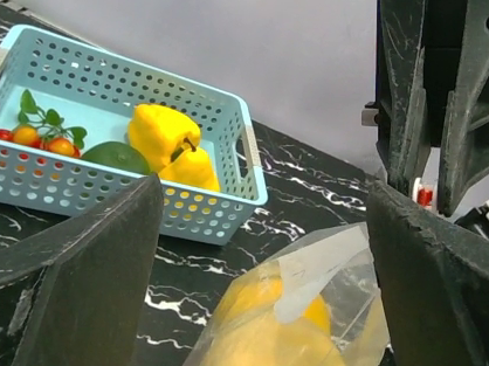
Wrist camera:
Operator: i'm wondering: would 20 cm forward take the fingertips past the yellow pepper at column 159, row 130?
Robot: No
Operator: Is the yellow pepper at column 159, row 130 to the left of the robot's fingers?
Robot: Yes
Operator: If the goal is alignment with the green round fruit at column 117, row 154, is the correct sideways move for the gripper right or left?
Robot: left
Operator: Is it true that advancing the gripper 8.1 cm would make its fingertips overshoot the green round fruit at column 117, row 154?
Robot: No
